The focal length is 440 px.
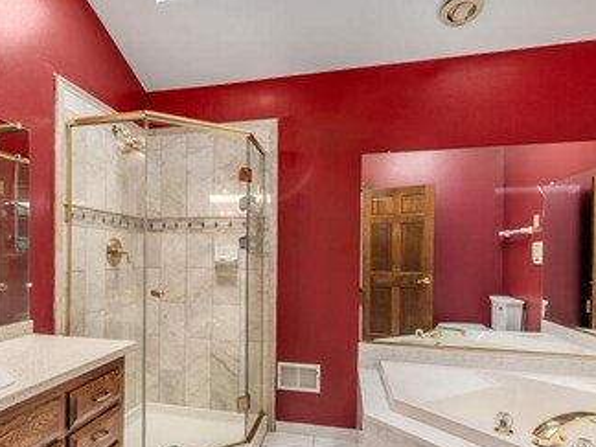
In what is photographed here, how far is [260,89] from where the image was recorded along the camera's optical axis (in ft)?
10.1

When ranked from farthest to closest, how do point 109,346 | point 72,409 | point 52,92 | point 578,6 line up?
point 578,6 > point 52,92 > point 109,346 > point 72,409

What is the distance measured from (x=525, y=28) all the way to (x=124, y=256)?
8.88ft

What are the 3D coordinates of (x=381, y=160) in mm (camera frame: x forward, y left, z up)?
(2920, -481, 375)

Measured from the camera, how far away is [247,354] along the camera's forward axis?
9.45 feet

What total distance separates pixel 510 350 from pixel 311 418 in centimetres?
127

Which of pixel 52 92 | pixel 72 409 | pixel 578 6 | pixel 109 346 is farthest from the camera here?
pixel 578 6

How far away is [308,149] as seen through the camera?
303 cm

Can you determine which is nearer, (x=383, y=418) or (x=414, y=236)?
(x=383, y=418)

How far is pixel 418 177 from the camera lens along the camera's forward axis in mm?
2873

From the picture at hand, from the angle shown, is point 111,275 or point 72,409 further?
point 111,275

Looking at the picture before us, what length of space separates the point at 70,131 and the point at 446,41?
87.8 inches

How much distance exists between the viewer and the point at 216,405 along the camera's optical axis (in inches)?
116

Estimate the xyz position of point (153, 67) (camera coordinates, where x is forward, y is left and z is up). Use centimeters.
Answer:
(296, 103, 106)

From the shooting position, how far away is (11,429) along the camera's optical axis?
110 cm

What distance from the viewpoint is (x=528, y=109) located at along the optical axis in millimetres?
2883

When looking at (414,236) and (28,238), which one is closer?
(28,238)

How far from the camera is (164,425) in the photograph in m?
2.69

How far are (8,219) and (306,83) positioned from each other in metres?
2.04

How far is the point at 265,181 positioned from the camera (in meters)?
3.03

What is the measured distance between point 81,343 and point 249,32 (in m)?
2.05

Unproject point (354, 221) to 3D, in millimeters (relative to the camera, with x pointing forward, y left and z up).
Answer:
(2950, -323, -6)

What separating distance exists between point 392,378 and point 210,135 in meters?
1.95
